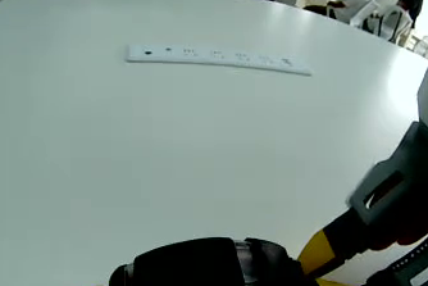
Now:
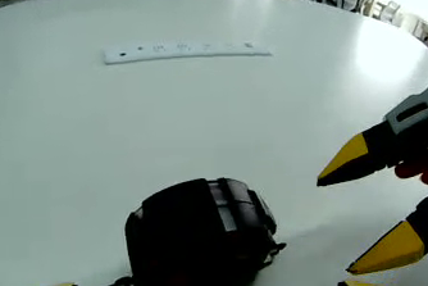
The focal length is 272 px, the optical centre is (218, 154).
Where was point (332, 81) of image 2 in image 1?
[368, 110]
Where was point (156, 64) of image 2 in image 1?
[183, 68]
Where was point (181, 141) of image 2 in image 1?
[197, 157]
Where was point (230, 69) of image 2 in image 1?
[261, 84]
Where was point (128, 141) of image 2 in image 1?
[138, 149]
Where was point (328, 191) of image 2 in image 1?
hidden
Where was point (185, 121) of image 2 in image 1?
[205, 134]
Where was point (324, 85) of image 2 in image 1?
[360, 113]
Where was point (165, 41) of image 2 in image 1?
[196, 46]
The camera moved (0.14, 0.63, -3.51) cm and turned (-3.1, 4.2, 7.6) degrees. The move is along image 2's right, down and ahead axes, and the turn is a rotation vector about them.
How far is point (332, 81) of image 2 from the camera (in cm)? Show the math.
In image 1: (368, 110)
Lens distortion: too large to triangulate
Depth ≈ 43.5 cm
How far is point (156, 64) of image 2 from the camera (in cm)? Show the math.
In image 1: (183, 68)
Lens distortion: too large to triangulate
Depth ≈ 37.0 cm
